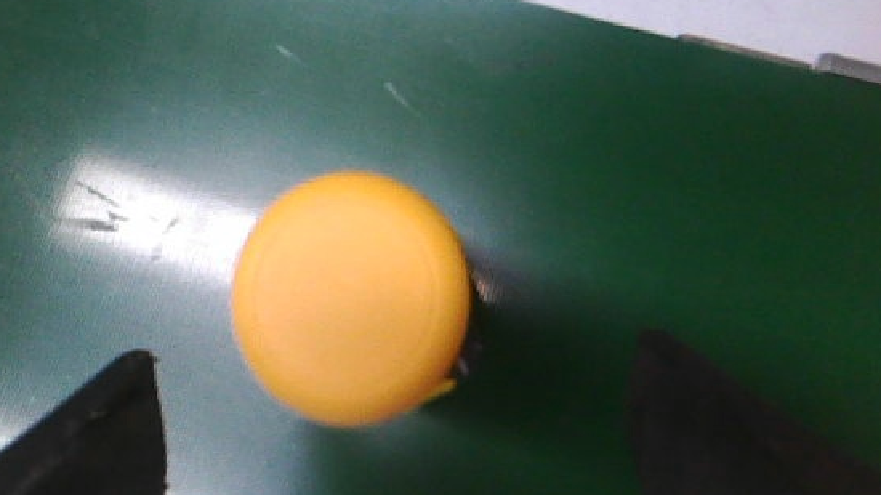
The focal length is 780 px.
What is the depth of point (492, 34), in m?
0.20
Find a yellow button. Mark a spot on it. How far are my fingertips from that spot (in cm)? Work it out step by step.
Where the fingertips would meet: pixel (402, 403), depth: about 11.7 cm
Yellow button: pixel (351, 287), depth: about 12.0 cm
Forward = object depth - fingertip depth = 12.0 - 11.7 = 0.3 cm
Right of the fingertips: about -0.8 cm
Down from the fingertips: about -1.7 cm
Straight-line distance = sqrt(forward^2 + right^2 + down^2) = sqrt(0.3^2 + (-0.8)^2 + (-1.7)^2) = 1.9 cm
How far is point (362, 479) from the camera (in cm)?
18.8
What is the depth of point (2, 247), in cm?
20.9
